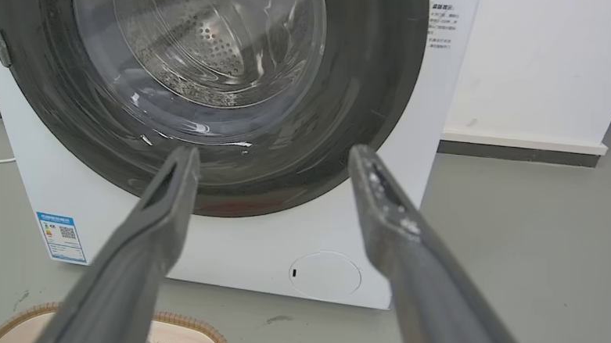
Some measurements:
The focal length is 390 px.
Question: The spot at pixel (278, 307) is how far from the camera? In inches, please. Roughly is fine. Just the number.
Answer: 28

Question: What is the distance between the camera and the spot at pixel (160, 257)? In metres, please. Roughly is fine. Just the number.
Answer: 0.09

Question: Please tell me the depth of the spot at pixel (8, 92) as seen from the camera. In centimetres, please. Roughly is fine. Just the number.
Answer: 49

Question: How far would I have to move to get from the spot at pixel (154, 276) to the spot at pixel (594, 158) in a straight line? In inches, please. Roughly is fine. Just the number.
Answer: 54

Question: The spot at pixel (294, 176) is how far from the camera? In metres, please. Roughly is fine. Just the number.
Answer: 0.49

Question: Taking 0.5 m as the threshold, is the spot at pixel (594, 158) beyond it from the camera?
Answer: yes

